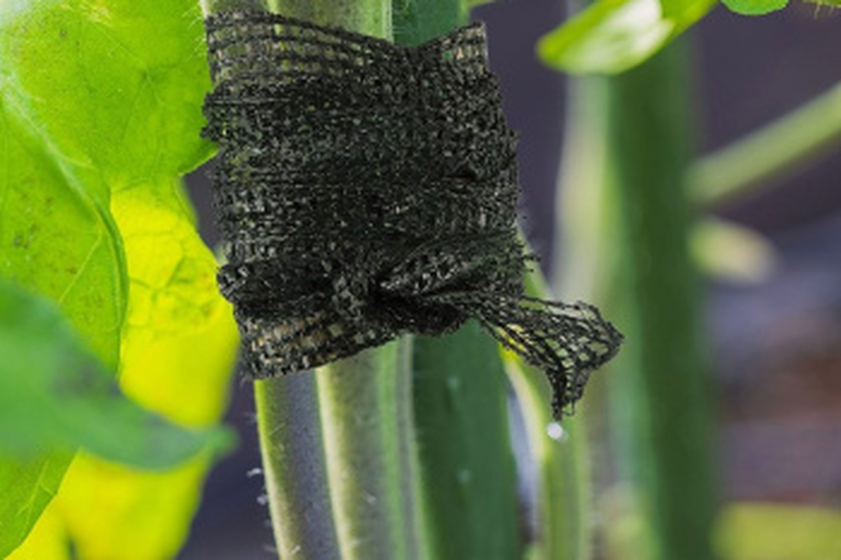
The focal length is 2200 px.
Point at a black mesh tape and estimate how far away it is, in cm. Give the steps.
Position in the image: (373, 200)
Edges: (210, 37), (575, 397)
Apparent span = sqrt((575 - 210)^2 + (397 - 37)^2) = 513 px
True span ≈ 7.7 cm
Depth = focal length * true span / apparent span = 2200 * 7.7 / 513 = 33.0 cm
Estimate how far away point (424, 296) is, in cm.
33.1
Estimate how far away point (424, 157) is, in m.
0.333
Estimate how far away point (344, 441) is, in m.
0.358
